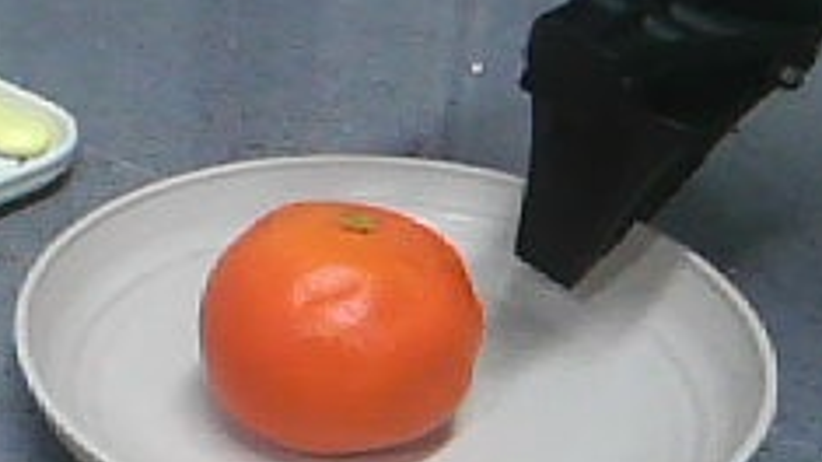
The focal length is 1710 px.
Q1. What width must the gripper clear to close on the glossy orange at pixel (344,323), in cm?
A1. 7.2

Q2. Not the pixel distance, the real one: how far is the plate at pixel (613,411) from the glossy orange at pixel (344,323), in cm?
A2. 9.6

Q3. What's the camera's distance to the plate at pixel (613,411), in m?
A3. 0.467

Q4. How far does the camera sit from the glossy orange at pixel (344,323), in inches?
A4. 16.3

